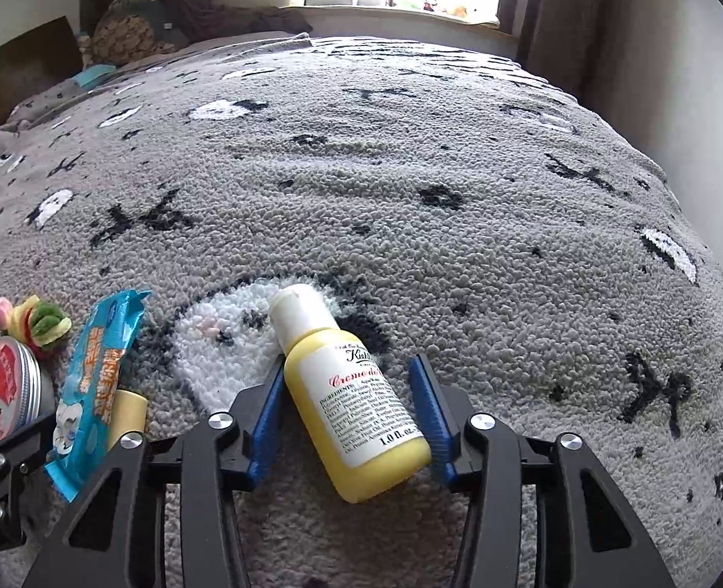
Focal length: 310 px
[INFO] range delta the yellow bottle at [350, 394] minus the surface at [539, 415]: -0.021 m
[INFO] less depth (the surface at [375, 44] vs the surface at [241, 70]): The surface at [241, 70]
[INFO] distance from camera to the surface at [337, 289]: 0.143 m
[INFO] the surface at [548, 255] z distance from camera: 0.162 m
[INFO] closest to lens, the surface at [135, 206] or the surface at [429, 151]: The surface at [135, 206]
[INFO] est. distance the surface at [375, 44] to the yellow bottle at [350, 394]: 0.922 m
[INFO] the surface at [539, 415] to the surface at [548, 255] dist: 0.098 m
